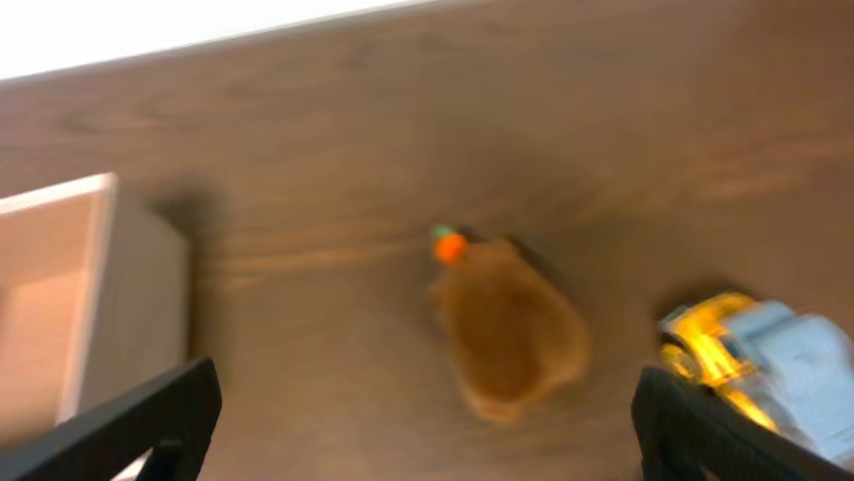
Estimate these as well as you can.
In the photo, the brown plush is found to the right of the gripper.
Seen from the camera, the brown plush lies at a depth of 10.0 inches.
